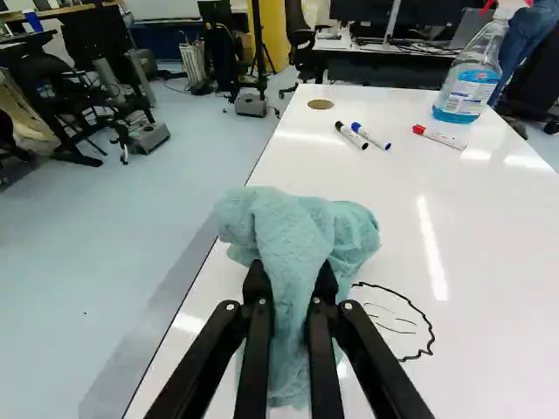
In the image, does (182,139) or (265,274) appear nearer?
(265,274)

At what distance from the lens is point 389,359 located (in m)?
0.10

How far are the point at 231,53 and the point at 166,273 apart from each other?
110.53 inches

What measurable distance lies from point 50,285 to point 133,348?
645 millimetres

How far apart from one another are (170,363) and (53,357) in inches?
46.35

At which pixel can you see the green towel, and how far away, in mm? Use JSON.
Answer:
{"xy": [297, 236], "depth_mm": 145}

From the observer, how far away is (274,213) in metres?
0.15

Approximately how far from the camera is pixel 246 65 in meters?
3.08

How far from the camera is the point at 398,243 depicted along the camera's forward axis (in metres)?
0.29

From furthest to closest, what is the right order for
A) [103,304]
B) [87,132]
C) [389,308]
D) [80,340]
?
[87,132]
[103,304]
[80,340]
[389,308]

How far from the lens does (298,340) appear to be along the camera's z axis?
0.422 feet

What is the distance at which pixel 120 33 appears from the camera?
5.551 ft

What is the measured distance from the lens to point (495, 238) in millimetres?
294

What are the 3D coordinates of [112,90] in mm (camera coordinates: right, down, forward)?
(-1691, -1223, 1967)

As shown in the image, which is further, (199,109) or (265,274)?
(199,109)

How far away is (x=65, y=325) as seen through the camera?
922mm

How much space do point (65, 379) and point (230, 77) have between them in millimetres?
3274

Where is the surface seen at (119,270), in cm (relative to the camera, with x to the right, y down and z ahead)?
(-90.7, 28.5, 111.0)

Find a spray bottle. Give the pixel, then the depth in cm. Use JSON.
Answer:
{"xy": [470, 83], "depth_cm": 47.2}

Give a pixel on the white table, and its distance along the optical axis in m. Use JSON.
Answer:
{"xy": [489, 254], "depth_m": 0.277}
